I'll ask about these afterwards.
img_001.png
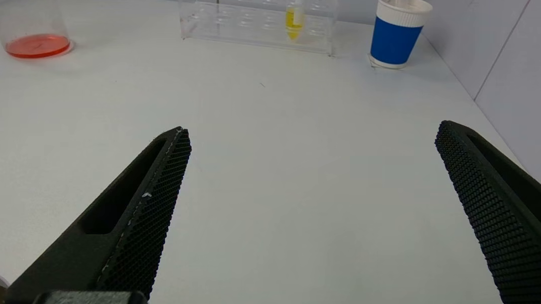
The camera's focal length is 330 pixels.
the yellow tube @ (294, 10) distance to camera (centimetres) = 48
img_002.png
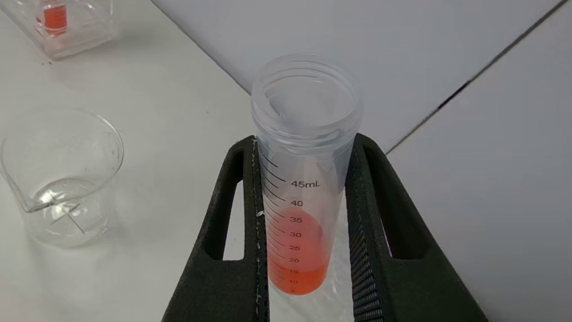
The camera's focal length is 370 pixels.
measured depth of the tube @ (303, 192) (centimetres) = 12
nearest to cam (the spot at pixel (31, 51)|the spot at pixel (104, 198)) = spot at pixel (104, 198)
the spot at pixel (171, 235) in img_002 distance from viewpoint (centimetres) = 36
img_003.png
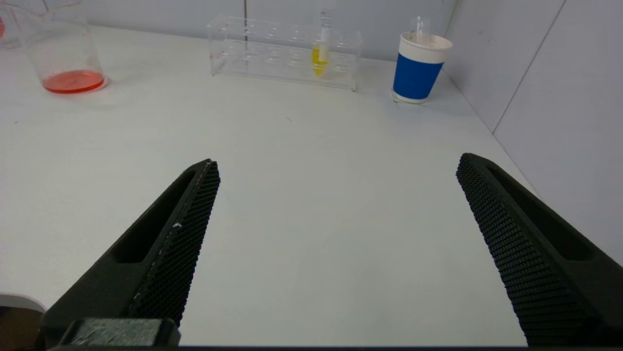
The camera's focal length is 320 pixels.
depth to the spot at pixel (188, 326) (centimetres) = 21
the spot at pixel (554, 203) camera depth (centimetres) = 33
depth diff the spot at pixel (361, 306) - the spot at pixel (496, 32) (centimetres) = -24
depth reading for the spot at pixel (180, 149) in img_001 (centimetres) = 12
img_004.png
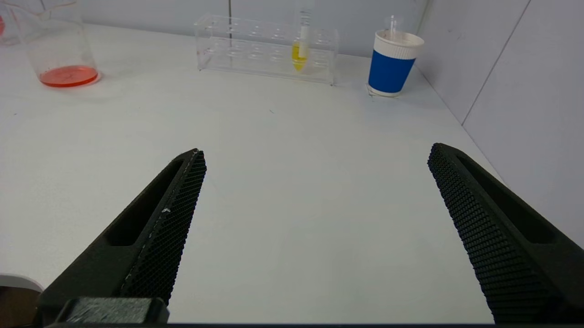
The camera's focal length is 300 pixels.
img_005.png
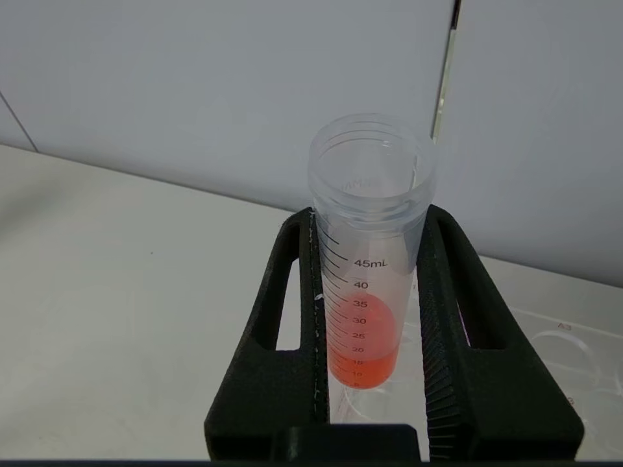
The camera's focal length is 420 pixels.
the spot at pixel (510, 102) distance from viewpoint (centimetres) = 24
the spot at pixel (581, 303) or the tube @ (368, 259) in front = tube @ (368, 259)
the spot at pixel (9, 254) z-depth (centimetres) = 34
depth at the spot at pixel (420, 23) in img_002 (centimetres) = 34
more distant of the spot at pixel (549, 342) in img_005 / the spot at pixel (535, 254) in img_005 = spot at pixel (535, 254) in img_005
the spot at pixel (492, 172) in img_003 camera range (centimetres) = 11
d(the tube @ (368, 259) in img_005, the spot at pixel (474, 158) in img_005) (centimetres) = 20
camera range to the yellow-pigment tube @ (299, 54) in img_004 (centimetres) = 50
